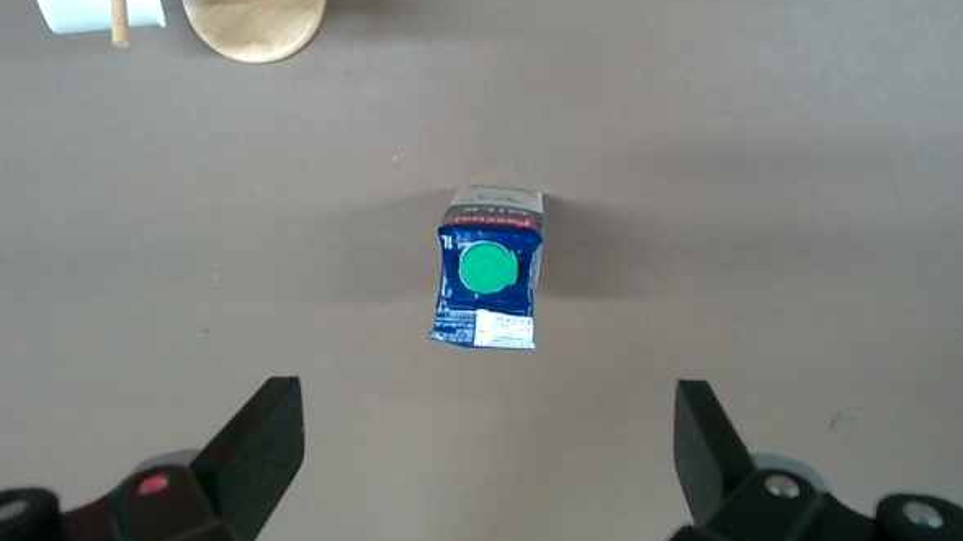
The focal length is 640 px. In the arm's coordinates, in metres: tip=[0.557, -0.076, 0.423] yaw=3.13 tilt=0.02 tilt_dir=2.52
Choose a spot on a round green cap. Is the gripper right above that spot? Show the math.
Round green cap: pixel (488, 268)
Where the gripper would land: (506, 238)
Offset right in the image ≈ -0.012 m
Offset up in the image ≈ -0.017 m
Image right, in the arm's axes = (cos(yaw), sin(yaw)) = (cos(3.13), sin(3.13)) = (-1.000, 0.012)
Image up, in the arm's axes = (-sin(yaw), cos(yaw)) = (-0.012, -1.000)
Move = offset right × image right + offset up × image up = -0.012 × (-1.000, 0.012) + (-0.017) × (-0.012, -1.000) = (0.012, 0.017) m
Target = tip + move = (0.557, -0.076) + (0.012, 0.017) = (0.569, -0.059) m
Length of the move = √(0.012² + 0.017²) = 0.021 m
Lined up (within 0.02 m)? 0.021 ≥ 0.02, so no
